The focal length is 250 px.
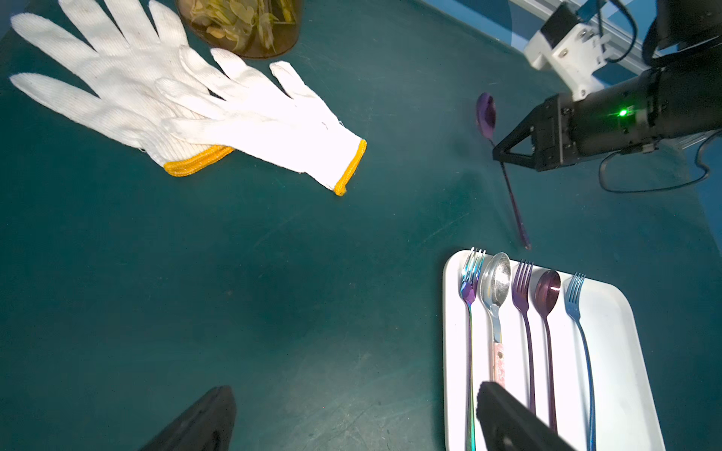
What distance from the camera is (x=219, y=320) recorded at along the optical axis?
0.696ft

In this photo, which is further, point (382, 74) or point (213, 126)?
point (382, 74)

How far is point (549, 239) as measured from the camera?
1.161 ft

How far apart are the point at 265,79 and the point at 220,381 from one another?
0.286 metres

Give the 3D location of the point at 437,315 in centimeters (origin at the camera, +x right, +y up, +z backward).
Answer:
(8.5, -8.1, -27.1)

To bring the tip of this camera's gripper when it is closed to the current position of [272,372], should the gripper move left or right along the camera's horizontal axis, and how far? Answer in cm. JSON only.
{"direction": "left", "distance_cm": 7.2}

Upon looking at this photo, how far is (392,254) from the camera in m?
0.276

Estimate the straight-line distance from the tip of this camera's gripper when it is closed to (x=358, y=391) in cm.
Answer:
15.6

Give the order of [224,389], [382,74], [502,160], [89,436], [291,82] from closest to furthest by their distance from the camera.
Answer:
[224,389]
[89,436]
[291,82]
[502,160]
[382,74]

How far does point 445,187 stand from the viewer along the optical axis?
1.062 feet

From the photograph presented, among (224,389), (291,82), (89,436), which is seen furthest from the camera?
(291,82)

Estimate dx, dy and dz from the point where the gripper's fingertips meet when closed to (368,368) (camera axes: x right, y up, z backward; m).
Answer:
(0.010, -0.066, -0.141)

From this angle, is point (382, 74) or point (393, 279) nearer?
point (393, 279)

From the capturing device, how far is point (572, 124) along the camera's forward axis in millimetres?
244

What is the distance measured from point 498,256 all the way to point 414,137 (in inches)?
6.75

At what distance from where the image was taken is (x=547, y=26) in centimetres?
25.5

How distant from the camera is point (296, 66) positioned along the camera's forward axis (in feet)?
1.016

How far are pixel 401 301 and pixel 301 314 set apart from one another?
102 millimetres

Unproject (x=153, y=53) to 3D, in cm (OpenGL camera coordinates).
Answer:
(-21.1, 17.7, -26.1)

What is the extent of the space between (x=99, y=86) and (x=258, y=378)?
0.944 feet

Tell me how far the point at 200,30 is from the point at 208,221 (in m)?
0.217

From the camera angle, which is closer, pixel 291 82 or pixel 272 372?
pixel 272 372

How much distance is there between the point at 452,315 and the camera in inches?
10.71

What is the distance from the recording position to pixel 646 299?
1.244 ft

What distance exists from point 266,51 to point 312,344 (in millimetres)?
316

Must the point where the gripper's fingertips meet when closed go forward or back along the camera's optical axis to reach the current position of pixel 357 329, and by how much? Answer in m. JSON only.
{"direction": "forward", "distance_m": 0.147}

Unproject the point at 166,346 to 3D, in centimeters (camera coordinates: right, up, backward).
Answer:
(-15.0, -8.1, -19.7)
